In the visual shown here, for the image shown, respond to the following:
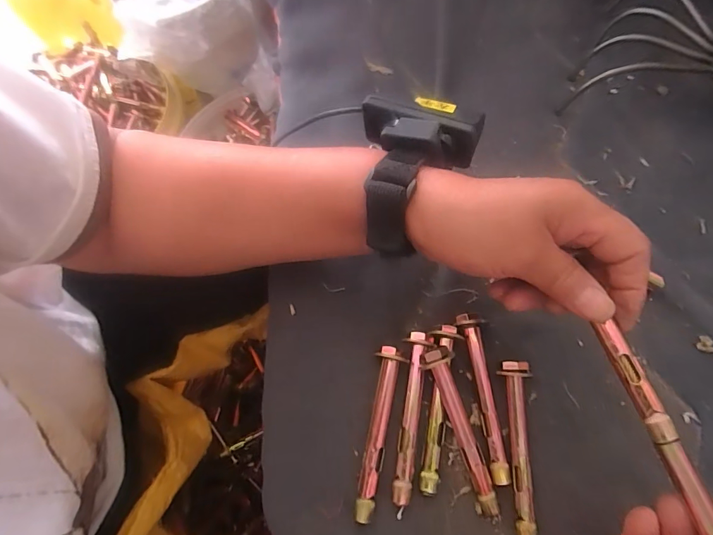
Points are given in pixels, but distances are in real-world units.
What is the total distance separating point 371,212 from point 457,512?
0.640ft

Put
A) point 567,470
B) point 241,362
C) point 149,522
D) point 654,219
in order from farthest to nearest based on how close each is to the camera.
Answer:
1. point 241,362
2. point 149,522
3. point 654,219
4. point 567,470

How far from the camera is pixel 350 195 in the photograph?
0.723ft

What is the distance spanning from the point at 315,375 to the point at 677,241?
0.935ft

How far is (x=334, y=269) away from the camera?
0.300m

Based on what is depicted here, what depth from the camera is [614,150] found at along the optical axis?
322 millimetres

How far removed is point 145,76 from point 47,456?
0.629m

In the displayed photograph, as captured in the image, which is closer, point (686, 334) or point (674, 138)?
point (686, 334)

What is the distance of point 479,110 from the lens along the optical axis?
37.0cm

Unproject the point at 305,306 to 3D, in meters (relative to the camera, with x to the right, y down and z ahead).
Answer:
(-0.036, 0.028, 0.300)

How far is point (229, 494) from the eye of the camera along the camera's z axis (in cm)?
49.7

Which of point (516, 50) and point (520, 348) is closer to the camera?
point (520, 348)

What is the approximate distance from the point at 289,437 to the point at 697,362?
0.922 ft

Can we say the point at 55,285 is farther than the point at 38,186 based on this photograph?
Yes

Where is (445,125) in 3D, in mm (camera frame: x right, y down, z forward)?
(50, -79, 223)

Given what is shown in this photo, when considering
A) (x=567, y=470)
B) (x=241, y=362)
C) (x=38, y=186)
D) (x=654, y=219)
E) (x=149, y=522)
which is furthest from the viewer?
(x=241, y=362)

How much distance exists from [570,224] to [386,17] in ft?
0.946

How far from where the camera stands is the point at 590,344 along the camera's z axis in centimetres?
27.3

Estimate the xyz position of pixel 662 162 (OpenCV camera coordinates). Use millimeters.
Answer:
(245, -84, 311)

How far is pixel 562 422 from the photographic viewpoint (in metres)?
0.261

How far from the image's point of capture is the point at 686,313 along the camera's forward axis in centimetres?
27.5

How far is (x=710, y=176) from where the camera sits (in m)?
0.306

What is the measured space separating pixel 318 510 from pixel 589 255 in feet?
0.733
